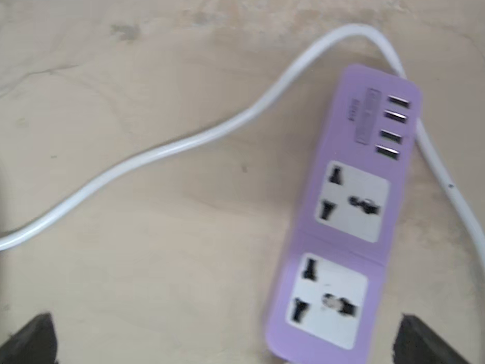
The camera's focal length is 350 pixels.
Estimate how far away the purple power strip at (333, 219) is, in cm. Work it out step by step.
Real size ≈ 5.1 cm
Opposite edges: (298, 212), (393, 233)
Apparent size = √((393 − 298)² + (233 − 212)²) = 97 px
Depth = focal length × real size ÷ apparent size = 350 × 5.1 ÷ 97 = 18.4 cm
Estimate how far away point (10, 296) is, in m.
0.207
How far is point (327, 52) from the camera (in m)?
0.256
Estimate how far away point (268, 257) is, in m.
0.212
